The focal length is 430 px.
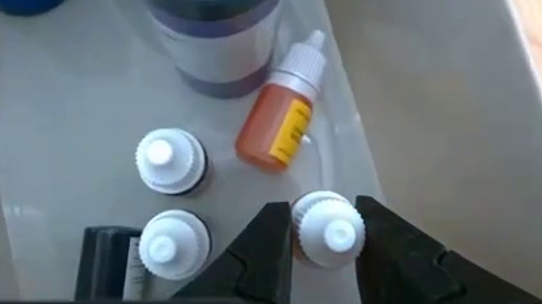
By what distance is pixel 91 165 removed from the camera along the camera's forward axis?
14.5 centimetres

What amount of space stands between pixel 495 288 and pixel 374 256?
0.03 metres

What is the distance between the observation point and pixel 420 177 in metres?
0.13

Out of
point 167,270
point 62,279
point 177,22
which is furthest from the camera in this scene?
point 62,279

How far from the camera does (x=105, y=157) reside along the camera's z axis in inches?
5.75

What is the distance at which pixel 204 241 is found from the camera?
0.12 m

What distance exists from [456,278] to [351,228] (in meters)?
0.03

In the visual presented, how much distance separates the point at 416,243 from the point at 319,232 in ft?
0.06

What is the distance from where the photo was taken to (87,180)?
0.14 metres

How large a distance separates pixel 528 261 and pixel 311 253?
0.05 meters

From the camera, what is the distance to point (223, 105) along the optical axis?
151 millimetres

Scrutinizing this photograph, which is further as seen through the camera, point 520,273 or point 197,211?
point 197,211

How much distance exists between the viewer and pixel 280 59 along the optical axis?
15.3 centimetres

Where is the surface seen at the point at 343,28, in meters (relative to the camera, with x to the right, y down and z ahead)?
(0.026, -0.044, 0.149)

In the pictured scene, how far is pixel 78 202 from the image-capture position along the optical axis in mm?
143

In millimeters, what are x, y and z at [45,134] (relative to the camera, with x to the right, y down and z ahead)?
(-77, -6, 146)

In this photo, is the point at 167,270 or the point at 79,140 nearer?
the point at 167,270

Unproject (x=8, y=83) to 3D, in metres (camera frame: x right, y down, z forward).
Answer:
(-0.090, -0.024, 0.147)

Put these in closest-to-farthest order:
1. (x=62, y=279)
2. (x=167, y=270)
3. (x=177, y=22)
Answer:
(x=177, y=22) → (x=167, y=270) → (x=62, y=279)

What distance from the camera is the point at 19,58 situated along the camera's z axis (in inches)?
5.83

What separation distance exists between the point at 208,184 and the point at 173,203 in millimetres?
13

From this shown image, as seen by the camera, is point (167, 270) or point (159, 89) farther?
point (159, 89)

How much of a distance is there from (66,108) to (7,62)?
2.6 centimetres
